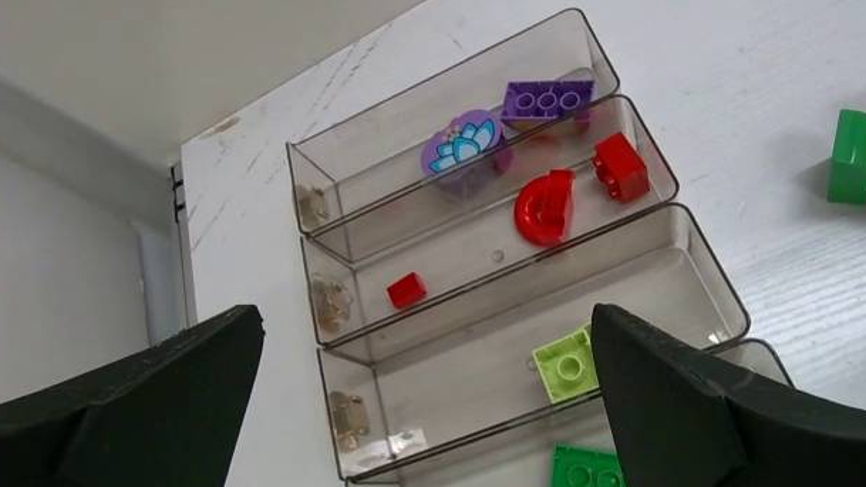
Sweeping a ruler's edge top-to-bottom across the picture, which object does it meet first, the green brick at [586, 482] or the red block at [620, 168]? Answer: the red block
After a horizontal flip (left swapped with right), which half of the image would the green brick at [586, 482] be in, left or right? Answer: left
